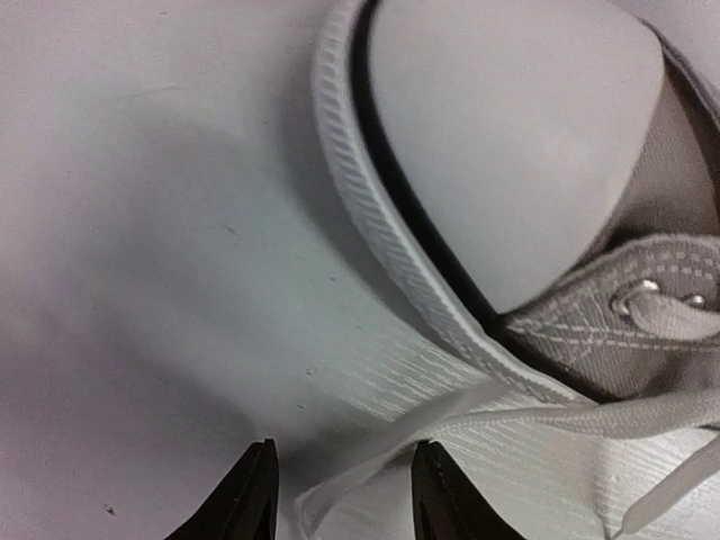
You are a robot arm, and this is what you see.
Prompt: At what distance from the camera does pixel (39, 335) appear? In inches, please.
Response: 3.7in

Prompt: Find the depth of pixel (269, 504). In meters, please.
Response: 0.085m

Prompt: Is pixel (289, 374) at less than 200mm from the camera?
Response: yes

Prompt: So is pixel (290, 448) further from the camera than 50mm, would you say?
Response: yes

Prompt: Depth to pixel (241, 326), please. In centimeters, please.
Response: 9.5cm

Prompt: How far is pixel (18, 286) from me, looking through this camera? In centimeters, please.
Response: 9.4cm

